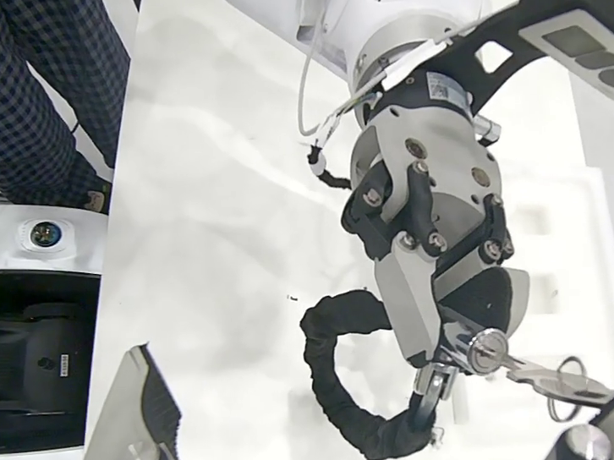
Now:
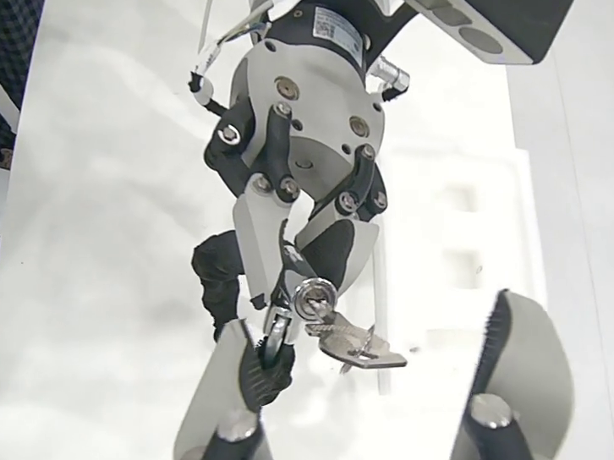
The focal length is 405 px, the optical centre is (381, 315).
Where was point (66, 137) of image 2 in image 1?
[157, 187]
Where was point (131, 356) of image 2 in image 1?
[221, 390]
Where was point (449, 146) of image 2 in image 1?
[518, 171]
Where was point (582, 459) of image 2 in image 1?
out of view
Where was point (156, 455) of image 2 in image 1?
out of view
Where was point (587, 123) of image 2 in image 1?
out of view
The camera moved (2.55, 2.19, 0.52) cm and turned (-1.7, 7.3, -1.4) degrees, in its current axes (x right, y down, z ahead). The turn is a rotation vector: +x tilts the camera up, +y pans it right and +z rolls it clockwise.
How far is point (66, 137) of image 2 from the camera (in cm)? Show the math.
In image 1: (157, 187)
Lens distortion: too large to triangulate
Depth by eye ≈ 41.7 cm
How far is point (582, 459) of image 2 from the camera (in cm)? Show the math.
In image 1: out of view, so can't triangulate
Depth by eye ≈ 115.7 cm
